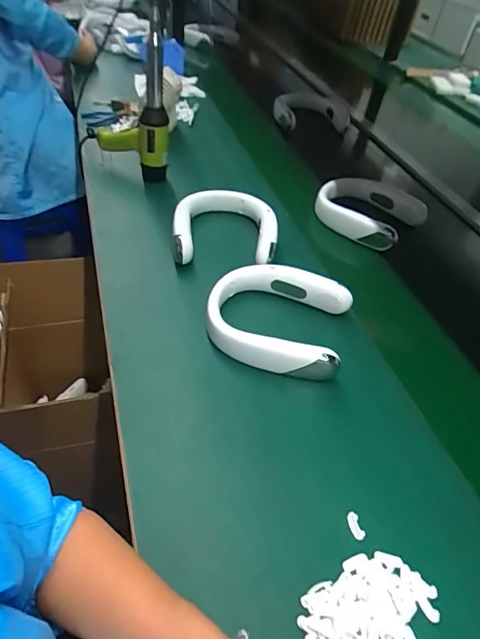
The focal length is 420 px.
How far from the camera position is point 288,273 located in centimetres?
66.5

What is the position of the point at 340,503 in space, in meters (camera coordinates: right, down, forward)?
(0.113, 0.209, 0.476)

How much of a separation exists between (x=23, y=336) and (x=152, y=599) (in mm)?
897

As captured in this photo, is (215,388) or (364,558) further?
(215,388)

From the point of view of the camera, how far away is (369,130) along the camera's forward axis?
166.7 centimetres

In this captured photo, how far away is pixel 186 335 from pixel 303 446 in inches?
8.71

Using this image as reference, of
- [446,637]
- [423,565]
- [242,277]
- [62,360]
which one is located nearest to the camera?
[446,637]

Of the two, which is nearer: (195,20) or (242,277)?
(242,277)

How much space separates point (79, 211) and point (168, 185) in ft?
1.378

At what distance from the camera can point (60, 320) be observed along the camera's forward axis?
1.034 m

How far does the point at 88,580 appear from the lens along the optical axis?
31.7cm

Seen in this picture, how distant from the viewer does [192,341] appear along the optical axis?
1.977 feet

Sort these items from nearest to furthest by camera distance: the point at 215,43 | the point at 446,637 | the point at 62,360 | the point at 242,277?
the point at 446,637 < the point at 242,277 < the point at 62,360 < the point at 215,43

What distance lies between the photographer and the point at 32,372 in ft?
3.732

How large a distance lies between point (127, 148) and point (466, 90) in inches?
42.18

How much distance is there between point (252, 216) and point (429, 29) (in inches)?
49.23

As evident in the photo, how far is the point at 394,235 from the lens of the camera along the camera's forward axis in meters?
0.788

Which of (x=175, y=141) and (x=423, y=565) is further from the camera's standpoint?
(x=175, y=141)

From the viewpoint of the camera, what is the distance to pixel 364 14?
4.715 ft

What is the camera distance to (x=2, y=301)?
86.3 cm

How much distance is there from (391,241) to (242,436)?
48.6cm

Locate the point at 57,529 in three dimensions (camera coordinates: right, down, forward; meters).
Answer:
(-0.155, 0.178, 0.347)

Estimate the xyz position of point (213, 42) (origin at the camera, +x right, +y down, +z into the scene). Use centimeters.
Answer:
(-7.7, -79.9, 124.8)
